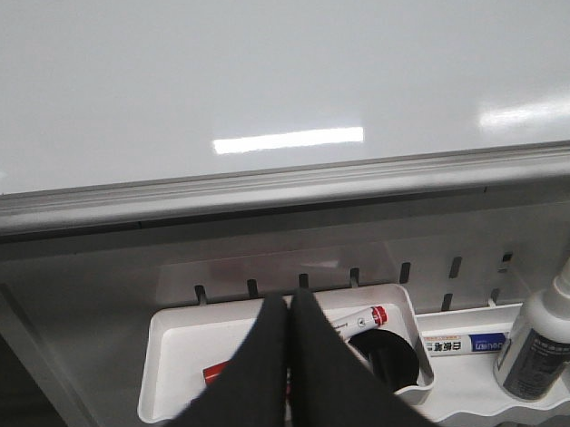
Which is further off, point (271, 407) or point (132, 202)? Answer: That's point (132, 202).
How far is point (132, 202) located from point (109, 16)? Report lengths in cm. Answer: I'd say 9.7 centimetres.
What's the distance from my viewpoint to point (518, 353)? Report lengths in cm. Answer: Around 33.8 centimetres.
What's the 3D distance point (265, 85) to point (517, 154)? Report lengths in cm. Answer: That's roughly 14.5 centimetres.
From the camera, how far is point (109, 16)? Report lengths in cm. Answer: Somewhere near 23.2 centimetres.
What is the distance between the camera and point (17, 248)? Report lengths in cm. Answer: 29.7 centimetres.
